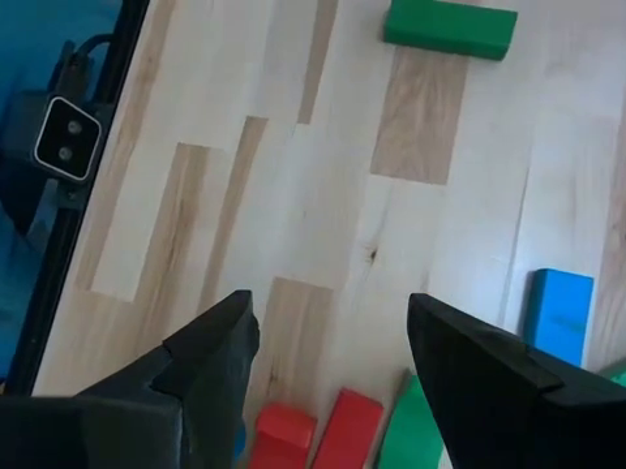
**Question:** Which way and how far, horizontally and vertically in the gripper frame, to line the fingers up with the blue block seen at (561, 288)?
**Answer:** The in-plane displacement from the gripper axis to the blue block seen at (561, 288) amounts to 12.7 cm right and 4.5 cm down.

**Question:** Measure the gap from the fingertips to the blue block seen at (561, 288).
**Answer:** The blue block seen at (561, 288) lies roughly 16.6 cm from the fingertips.

